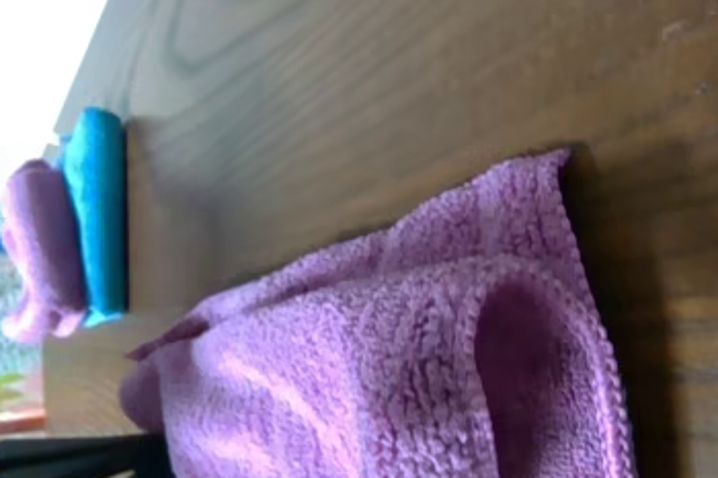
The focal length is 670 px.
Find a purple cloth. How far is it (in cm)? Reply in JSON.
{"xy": [380, 390], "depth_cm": 11.9}
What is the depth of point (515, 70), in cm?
14.3
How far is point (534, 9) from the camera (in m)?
0.138
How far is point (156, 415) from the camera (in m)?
0.311
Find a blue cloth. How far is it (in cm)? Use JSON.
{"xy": [89, 163], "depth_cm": 44.1}
